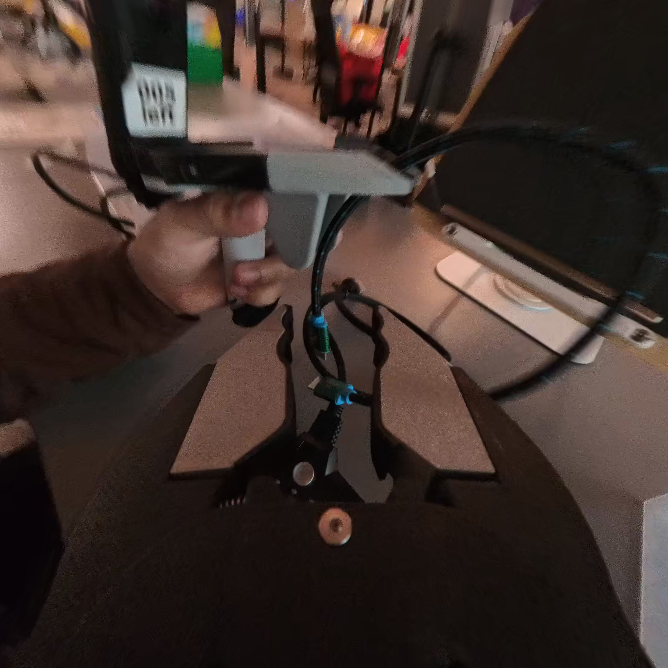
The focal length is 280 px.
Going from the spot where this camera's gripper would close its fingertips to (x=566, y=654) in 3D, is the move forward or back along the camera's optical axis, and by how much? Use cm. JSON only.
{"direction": "back", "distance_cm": 11.6}

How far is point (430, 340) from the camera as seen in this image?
32.5cm

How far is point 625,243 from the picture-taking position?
24.6cm

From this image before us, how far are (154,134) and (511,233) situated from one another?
31.6 centimetres

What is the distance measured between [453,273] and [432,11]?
26.51 inches

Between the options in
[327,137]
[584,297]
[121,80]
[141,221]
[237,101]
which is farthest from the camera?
[237,101]

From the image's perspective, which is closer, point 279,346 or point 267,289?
point 279,346

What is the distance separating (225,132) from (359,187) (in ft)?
1.472

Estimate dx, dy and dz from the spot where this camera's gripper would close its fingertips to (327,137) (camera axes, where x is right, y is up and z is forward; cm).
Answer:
(-1.0, 32.2, 32.7)

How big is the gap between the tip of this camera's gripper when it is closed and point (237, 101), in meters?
1.059

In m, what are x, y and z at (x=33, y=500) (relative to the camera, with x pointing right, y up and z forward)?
(-0.313, -0.173, 0.292)

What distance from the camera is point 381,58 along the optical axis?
6.157 feet

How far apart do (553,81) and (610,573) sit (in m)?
0.421

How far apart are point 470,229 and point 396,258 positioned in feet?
0.430

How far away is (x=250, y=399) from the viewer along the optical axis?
0.263ft

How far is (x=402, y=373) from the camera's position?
0.091m

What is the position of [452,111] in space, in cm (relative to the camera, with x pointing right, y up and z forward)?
(28.8, 53.9, 67.8)

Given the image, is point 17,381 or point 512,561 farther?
point 17,381

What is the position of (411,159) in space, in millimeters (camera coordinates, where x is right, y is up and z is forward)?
(34, 76, 122)

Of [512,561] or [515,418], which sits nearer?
[512,561]

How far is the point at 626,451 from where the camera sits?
0.883 feet

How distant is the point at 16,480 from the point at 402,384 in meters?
0.443

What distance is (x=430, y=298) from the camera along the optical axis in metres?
0.377

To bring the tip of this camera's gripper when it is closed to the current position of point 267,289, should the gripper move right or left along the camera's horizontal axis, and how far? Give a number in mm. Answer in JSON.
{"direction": "left", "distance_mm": 47}

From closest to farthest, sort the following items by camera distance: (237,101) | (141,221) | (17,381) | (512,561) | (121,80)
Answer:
(512,561) < (121,80) < (17,381) < (141,221) < (237,101)

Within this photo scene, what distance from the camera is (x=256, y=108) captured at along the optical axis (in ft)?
2.789

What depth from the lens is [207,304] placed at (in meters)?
0.216
